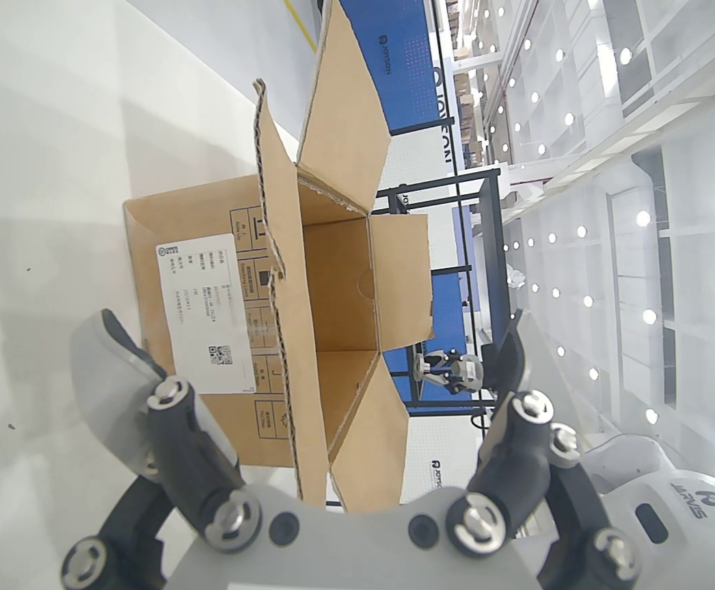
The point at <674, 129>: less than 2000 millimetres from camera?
no
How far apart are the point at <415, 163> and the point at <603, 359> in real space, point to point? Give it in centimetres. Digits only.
428.4
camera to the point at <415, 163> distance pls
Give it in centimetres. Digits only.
318.5
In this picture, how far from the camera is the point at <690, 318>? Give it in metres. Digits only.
3.635
